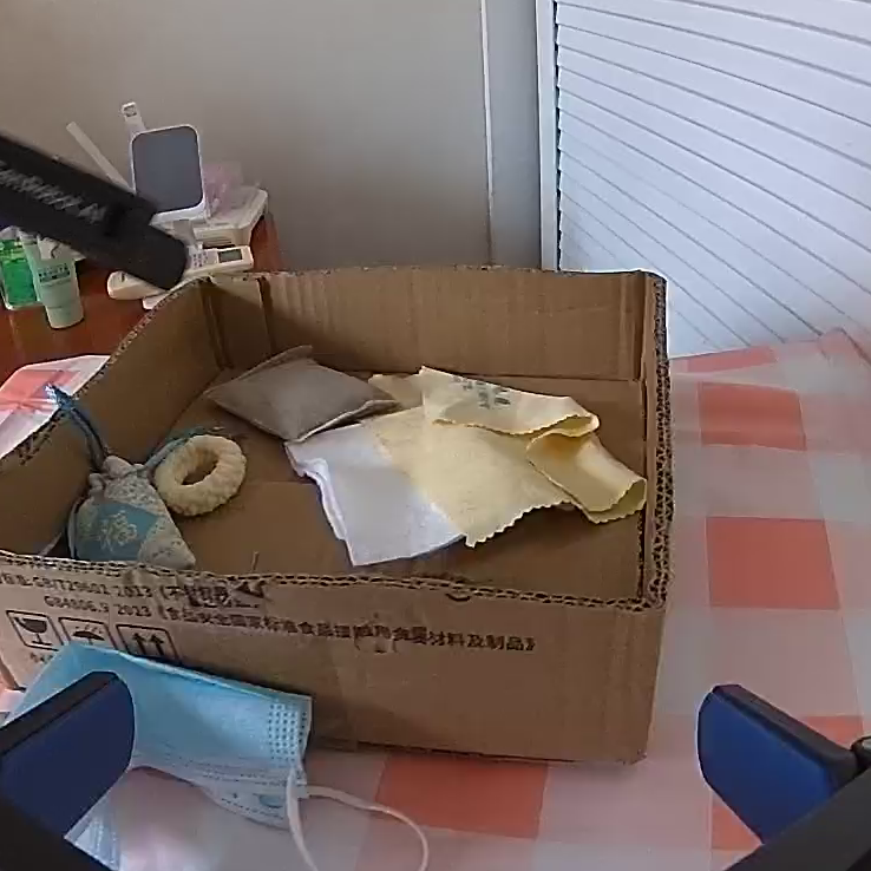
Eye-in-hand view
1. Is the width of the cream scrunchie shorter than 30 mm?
no
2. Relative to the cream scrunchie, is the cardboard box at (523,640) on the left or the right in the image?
right
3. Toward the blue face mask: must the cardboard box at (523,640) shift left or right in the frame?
left
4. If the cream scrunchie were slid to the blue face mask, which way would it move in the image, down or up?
down
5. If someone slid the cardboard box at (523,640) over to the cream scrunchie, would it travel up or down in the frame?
up
